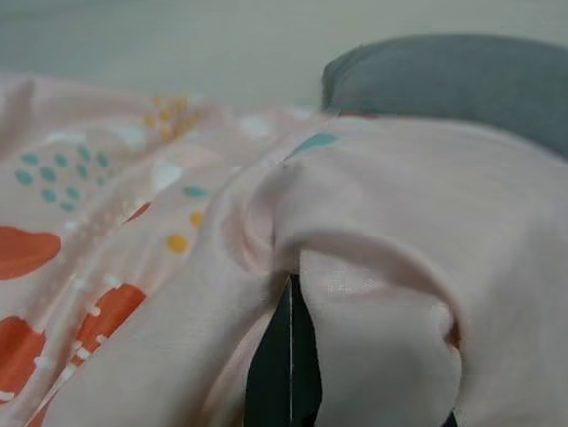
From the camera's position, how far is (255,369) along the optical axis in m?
0.073

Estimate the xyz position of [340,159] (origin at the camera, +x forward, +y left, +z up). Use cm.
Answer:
(10.4, -1.3, 1.3)

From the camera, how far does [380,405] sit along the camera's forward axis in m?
0.064

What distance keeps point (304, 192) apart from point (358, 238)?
0.022 metres

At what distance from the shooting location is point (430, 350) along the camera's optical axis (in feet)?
0.204

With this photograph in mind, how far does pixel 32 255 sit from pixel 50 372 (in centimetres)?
3.9

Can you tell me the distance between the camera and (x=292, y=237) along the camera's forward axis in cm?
8.8

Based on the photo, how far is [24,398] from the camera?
0.332ft

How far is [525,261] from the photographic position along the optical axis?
0.261 feet

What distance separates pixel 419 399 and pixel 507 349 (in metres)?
0.032

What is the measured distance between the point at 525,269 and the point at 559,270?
19 mm

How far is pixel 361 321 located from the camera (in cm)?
6.7

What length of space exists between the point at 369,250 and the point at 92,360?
6.2 centimetres

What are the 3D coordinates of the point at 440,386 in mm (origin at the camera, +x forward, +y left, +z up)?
(62, -22, -25)

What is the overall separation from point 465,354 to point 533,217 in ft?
0.113

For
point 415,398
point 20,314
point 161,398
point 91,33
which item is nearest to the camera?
point 415,398

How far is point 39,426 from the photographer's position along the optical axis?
8.7cm

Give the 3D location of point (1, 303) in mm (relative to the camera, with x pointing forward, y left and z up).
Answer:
(114, 73, -23)

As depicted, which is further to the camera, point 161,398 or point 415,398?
point 161,398

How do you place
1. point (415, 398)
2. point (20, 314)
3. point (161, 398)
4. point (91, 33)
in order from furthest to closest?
point (91, 33)
point (20, 314)
point (161, 398)
point (415, 398)

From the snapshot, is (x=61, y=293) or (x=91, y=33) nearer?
(x=61, y=293)

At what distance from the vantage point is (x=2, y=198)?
5.75 inches

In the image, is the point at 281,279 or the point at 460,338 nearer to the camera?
the point at 460,338
